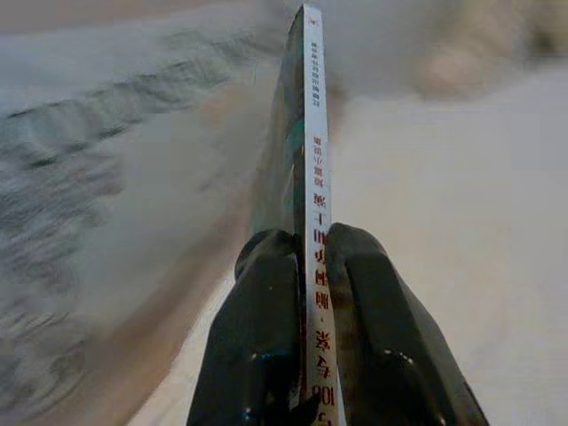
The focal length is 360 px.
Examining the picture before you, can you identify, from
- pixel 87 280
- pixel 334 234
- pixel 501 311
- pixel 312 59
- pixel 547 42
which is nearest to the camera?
pixel 334 234

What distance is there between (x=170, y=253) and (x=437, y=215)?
0.356 m

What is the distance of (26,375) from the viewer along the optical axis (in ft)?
1.074

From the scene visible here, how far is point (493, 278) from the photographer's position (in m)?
0.340

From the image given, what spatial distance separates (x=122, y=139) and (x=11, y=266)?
0.668ft

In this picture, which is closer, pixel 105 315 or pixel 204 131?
pixel 105 315

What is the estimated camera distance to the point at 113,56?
0.503m

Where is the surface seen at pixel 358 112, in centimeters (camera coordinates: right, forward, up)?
(18.3, 87.6, 23.8)

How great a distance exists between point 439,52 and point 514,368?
0.784 meters

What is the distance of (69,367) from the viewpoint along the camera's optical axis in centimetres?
35.9

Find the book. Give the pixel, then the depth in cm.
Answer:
(307,132), 10.8 cm

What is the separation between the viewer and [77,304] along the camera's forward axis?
379 millimetres

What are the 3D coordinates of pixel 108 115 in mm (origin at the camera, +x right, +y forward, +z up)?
(-230, 467, 123)

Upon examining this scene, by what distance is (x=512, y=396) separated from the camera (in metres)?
0.252

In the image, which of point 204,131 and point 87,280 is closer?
point 87,280

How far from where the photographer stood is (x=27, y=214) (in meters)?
0.362

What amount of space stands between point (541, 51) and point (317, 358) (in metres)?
1.049

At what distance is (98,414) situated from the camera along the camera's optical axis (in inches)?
14.12
